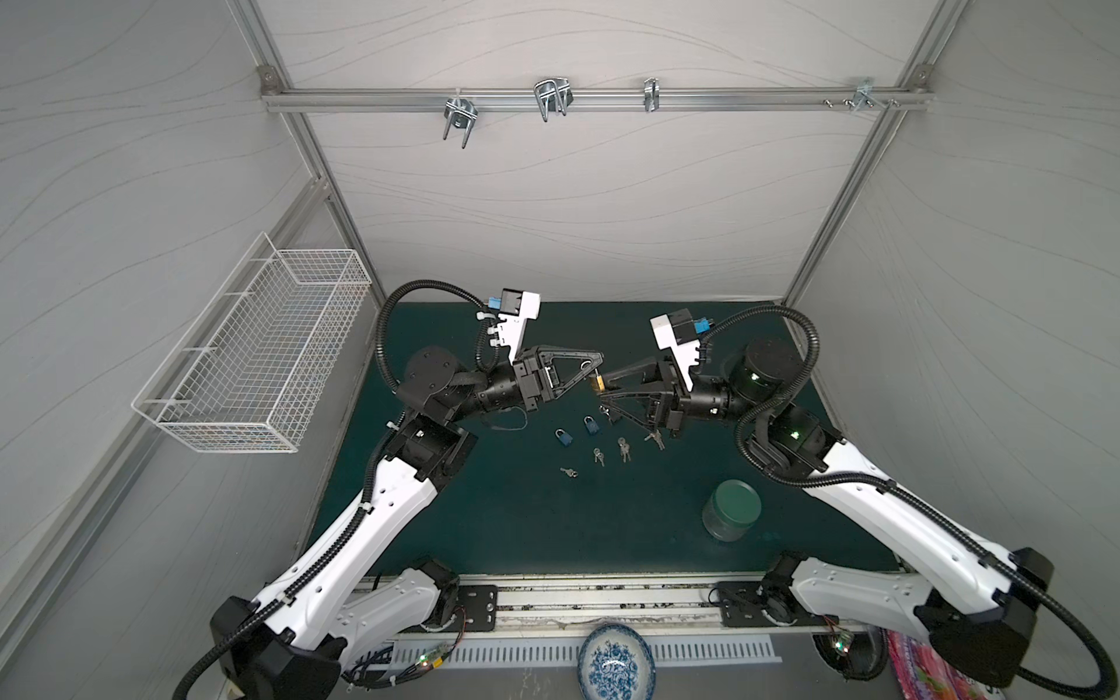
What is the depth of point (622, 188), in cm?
100.1
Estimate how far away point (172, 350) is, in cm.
56.6
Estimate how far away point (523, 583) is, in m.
0.793
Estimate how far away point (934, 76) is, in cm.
78.7
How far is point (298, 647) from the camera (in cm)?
38.1
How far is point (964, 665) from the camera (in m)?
0.444
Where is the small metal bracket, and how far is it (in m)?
(651, 97), 0.799 m
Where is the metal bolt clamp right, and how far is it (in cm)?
(865, 92), 78.2 cm
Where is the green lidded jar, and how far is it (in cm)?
(735, 507), 76.7 cm
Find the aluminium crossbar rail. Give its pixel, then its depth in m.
(275, 97), 0.783 m
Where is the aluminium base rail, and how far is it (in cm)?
(527, 605), 76.4 cm
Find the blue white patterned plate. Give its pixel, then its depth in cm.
(616, 661), 69.6 cm
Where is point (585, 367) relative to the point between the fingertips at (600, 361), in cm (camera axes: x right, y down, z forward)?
-1.8, 0.8, -0.2
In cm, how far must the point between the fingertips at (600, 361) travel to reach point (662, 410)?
9.7
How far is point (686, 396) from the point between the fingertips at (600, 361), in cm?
11.3
